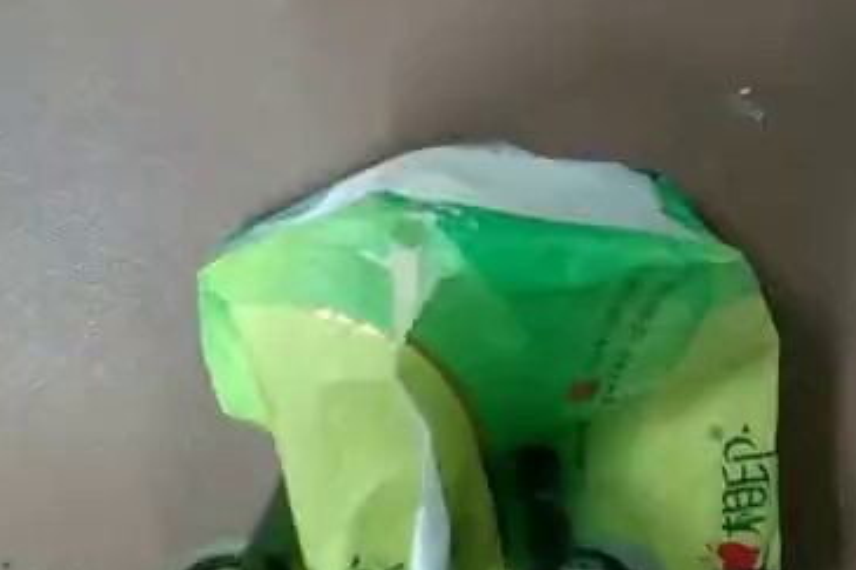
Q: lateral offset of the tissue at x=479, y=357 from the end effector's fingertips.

0.8 cm right

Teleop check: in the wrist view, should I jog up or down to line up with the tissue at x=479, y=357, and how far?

3.1 cm up

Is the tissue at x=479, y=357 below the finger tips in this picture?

no

